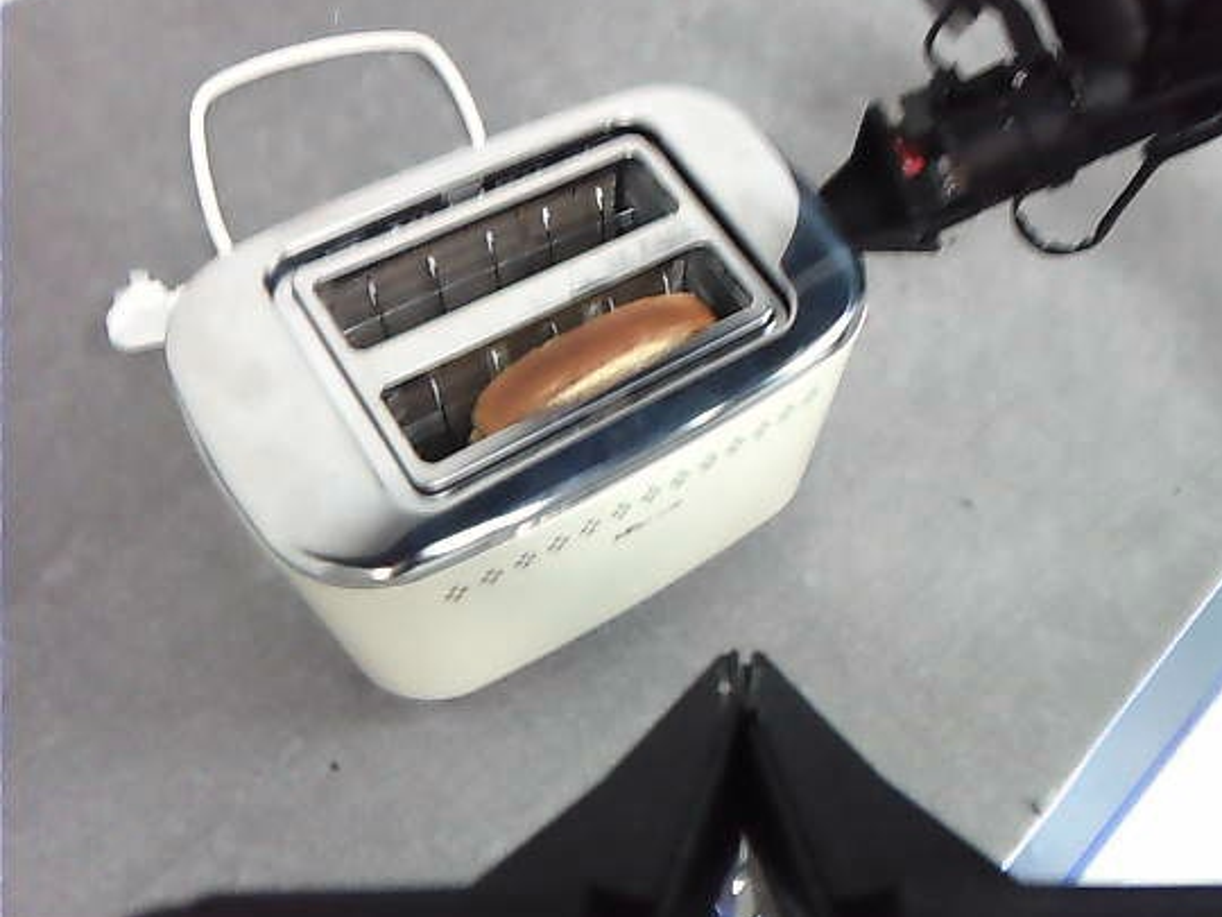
[request] If this photo were cut into a left photo and a right photo, which one, right or left, would the toaster mostly be missing from?
[reply] right
[request] If the left and right halves of the photo were swapped, would the toaster end up in the right half?
[reply] yes
